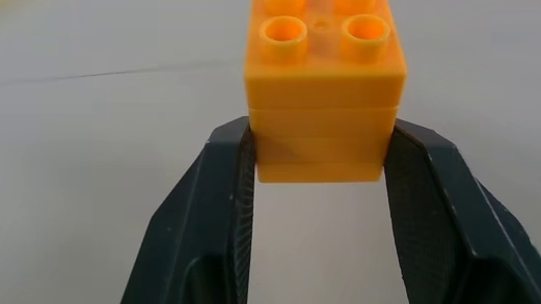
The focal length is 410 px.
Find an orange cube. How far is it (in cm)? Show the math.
Location: (325, 77)
Edges: (245, 78), (406, 78)
Apparent size = 406 − 245 = 161 px
Real size ≈ 3.1 cm
Distance from the camera = focal length × real size / apparent size = 410 × 3.1 / 161 = 7.9 cm
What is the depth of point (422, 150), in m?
0.077
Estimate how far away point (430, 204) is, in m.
0.069
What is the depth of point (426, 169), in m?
0.074
